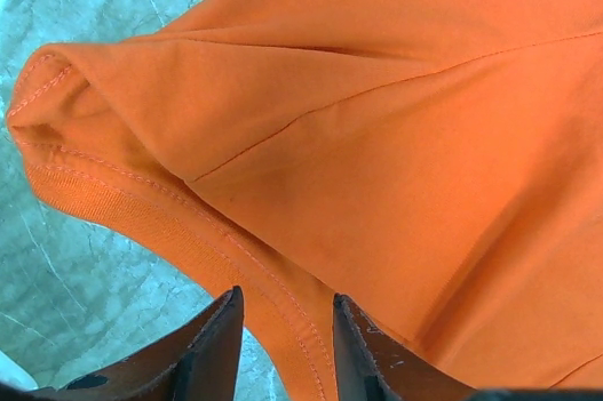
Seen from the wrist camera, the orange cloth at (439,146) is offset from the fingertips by 6.6 cm to the right.
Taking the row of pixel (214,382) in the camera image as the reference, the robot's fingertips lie above it.
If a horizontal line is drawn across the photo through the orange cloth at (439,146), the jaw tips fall below it.
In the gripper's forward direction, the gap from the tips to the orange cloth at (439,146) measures 8.3 cm.
